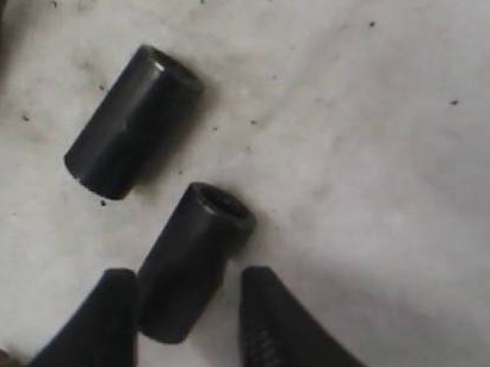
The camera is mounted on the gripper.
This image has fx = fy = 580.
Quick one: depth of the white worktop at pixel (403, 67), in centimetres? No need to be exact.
Roughly 12 cm from the viewpoint.
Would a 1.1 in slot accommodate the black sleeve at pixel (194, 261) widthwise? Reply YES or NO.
YES.
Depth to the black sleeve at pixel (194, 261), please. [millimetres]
Somewhere near 123 mm.
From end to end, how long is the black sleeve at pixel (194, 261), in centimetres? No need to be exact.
I'd put the black sleeve at pixel (194, 261) at 4 cm.
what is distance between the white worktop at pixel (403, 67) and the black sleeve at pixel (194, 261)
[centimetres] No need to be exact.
They're about 6 cm apart.
